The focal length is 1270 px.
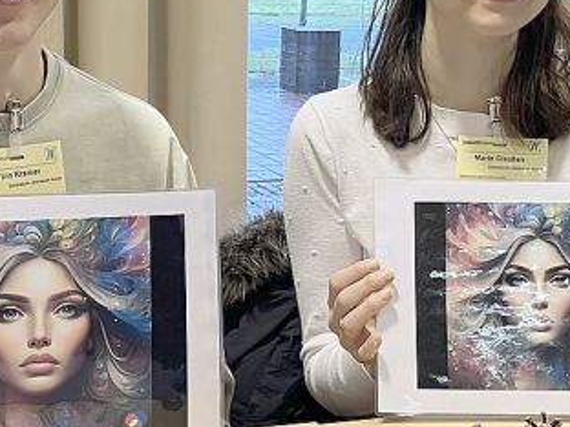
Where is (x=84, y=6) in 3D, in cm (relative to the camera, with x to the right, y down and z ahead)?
(-40, -41, 252)

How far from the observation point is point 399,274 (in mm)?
1482

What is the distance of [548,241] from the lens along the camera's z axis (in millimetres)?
1511

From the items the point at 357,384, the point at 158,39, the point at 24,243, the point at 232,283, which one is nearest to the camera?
the point at 24,243

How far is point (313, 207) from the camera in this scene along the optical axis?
184 centimetres

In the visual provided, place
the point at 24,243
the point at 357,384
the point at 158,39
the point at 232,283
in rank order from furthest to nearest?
1. the point at 158,39
2. the point at 232,283
3. the point at 357,384
4. the point at 24,243

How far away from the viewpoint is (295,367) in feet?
6.33

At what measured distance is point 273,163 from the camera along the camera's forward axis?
2.89 meters

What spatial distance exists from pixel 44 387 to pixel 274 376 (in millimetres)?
662

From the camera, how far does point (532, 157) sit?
1.76 metres

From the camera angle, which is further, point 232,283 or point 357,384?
point 232,283

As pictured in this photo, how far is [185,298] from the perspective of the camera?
4.44 feet

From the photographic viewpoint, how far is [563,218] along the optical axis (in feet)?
4.97

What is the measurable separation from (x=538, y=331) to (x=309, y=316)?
42 centimetres

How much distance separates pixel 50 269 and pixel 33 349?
3.3 inches

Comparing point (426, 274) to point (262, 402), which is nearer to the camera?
point (426, 274)

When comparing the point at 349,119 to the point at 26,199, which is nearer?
the point at 26,199

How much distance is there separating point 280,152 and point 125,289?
1605 millimetres

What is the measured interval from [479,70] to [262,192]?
42.6 inches

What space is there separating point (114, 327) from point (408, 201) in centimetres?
39

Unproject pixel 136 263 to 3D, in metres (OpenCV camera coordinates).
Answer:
(-0.16, 0.05, 1.33)

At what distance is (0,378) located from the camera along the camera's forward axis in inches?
50.9

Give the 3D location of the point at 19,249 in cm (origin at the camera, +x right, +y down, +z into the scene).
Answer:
(-27, 4, 130)
